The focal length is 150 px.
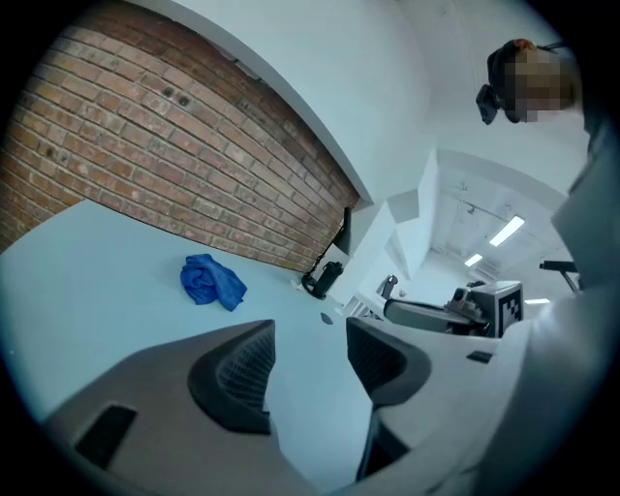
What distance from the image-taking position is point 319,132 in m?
0.527

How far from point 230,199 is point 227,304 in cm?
40.3

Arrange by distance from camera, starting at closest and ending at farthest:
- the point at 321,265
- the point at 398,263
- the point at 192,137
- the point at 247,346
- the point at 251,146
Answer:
the point at 247,346 → the point at 192,137 → the point at 251,146 → the point at 321,265 → the point at 398,263

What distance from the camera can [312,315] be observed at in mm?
536

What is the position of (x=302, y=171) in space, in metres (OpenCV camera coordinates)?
(-0.029, -0.349, 0.658)

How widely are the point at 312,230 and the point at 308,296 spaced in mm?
386

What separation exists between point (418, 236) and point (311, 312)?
2490 mm

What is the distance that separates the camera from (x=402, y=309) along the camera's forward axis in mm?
139

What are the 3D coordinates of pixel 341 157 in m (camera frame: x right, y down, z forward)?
(0.157, -0.417, 0.629)

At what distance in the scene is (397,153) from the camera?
82.4cm

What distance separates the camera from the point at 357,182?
0.770 m

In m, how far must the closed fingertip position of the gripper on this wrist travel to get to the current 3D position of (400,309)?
0.102

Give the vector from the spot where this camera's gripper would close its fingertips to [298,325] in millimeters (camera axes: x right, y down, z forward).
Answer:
(-40, 206, 322)

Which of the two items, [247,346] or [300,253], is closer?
[247,346]

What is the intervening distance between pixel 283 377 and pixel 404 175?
3.765ft

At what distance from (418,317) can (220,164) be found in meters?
0.657

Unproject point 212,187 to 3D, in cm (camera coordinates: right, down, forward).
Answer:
(-35.5, -21.1, 46.3)

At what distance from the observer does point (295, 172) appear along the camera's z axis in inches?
25.28

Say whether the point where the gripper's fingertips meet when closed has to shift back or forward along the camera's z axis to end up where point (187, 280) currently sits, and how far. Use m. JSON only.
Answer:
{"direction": "forward", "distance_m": 0.155}

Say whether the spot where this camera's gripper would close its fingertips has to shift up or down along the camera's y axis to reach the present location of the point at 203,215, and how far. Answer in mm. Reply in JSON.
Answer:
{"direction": "up", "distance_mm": 165}

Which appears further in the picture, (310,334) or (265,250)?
(265,250)

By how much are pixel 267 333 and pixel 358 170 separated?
796mm

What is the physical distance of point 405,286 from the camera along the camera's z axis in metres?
3.899

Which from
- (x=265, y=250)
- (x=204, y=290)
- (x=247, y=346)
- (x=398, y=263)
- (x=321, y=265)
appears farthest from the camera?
(x=398, y=263)

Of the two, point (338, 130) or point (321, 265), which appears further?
point (321, 265)

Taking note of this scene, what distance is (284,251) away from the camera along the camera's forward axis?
2.638ft

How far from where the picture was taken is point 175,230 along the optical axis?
435mm
